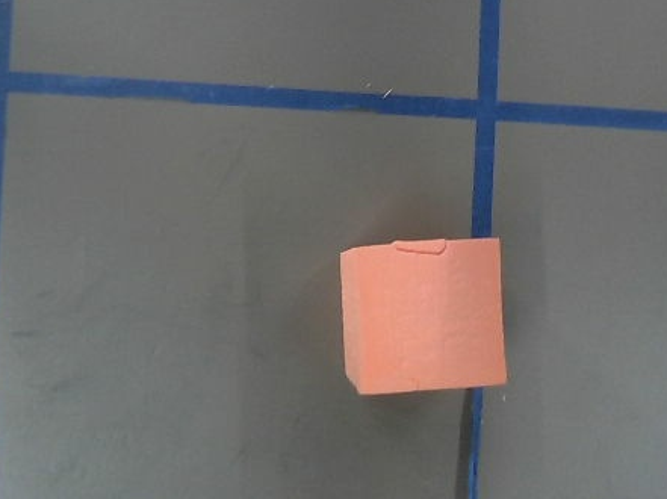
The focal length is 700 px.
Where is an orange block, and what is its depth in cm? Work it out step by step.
Location: (422, 300)
Endpoints: (419, 241), (426, 389)
Span in pixels = √((426 - 419)² + (389 - 241)²) = 148 px
Real span ≈ 6.0 cm
Depth = focal length × real span / span in pixels = 700 × 6.0 / 148 = 28.4 cm
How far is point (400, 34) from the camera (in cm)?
34.0
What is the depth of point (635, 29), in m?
0.35
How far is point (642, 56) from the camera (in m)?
0.35
